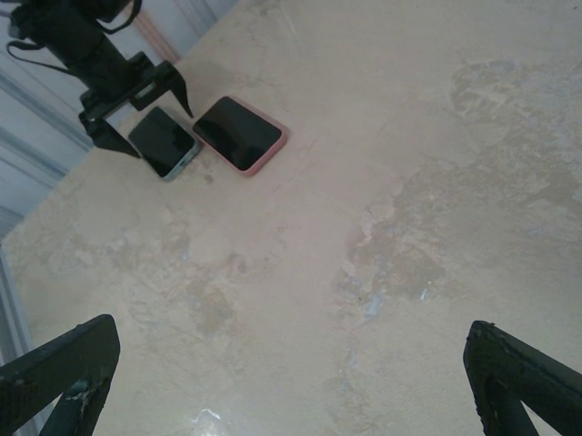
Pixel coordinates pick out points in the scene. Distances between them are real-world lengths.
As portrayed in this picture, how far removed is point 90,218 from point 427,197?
0.458 meters

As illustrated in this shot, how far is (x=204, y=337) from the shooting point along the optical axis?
0.352 m

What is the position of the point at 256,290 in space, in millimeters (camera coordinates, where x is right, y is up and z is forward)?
(-31, -73, 354)

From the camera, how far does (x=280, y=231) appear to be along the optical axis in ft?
1.230

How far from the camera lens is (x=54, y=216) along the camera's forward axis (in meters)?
0.559

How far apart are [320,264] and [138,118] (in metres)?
0.430

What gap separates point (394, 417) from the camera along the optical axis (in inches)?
10.21

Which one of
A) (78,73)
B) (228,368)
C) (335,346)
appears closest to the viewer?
(335,346)

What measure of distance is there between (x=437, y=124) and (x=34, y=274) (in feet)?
1.856

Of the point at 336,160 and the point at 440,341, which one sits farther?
the point at 336,160

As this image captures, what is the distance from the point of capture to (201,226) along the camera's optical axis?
16.62 inches

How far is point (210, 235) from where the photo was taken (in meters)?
0.411

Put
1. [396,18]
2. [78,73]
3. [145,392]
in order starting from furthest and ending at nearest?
[396,18]
[78,73]
[145,392]

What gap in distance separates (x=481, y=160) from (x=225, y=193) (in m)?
0.274

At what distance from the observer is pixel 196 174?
0.469 meters

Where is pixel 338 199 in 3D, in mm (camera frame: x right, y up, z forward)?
(51, 17, 365)

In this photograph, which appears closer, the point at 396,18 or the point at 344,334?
the point at 344,334

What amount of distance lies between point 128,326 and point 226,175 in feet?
0.677

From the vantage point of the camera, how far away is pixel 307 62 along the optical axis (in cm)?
48.8

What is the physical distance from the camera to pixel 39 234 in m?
0.551

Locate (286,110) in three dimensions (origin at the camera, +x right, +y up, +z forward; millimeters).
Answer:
(-2, 135, 459)

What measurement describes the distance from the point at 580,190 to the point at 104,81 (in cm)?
47.6
